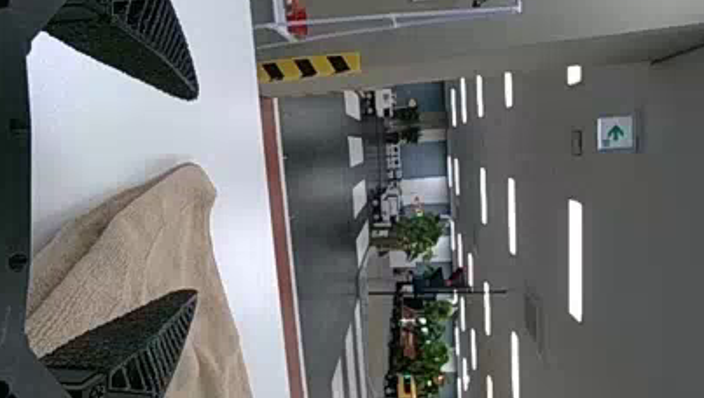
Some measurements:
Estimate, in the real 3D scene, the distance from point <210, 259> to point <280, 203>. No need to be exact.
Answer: 9 ft
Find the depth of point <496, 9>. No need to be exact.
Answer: 6 ft
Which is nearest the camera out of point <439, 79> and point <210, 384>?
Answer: Point <210, 384>
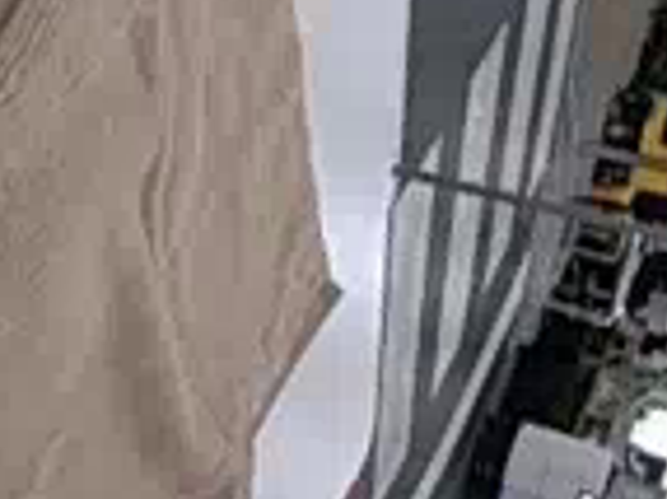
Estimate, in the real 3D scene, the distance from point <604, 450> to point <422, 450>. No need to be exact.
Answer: 10 ft
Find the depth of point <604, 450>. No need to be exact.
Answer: 29 ft
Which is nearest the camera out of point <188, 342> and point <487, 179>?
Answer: Point <188, 342>
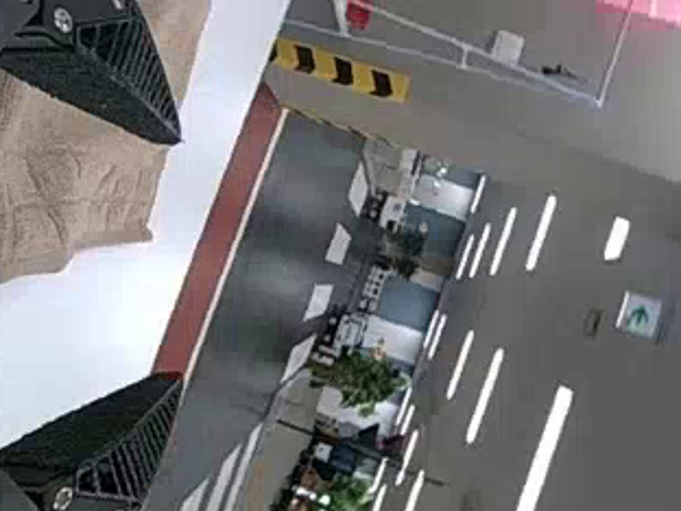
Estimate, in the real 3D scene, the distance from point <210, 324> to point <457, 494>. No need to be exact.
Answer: 15 ft
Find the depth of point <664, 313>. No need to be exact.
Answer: 9 ft
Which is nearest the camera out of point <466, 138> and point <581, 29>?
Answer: Point <581, 29>
